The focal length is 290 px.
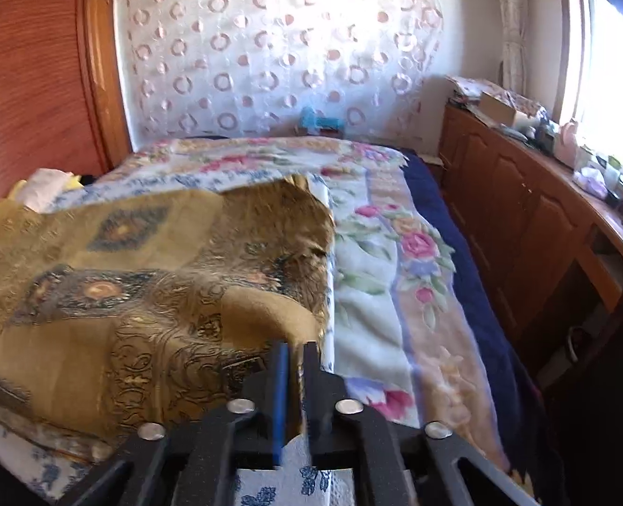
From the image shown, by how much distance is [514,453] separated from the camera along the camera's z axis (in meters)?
0.290

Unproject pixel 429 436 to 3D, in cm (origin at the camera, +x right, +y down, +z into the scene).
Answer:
(3.1, 4.6, 5.9)

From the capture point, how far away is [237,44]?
150.5 centimetres

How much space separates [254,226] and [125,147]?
7.368 ft

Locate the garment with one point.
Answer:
(131, 295)

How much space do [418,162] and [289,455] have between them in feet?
4.416

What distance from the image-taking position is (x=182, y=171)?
3.491 feet

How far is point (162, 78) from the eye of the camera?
5.299 ft

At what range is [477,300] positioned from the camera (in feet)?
1.868

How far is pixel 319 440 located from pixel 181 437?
0.037 m

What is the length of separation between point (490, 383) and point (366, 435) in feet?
1.613

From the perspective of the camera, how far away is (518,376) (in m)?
0.413

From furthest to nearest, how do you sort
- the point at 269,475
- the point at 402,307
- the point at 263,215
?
the point at 402,307 → the point at 263,215 → the point at 269,475

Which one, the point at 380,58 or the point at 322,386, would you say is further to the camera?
the point at 380,58

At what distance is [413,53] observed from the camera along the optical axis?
4.744 feet

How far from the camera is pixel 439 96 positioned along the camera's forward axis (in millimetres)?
1613

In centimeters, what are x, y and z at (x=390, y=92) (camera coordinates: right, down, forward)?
(52.2, -105.9, 164.0)

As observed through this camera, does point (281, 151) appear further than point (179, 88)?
No
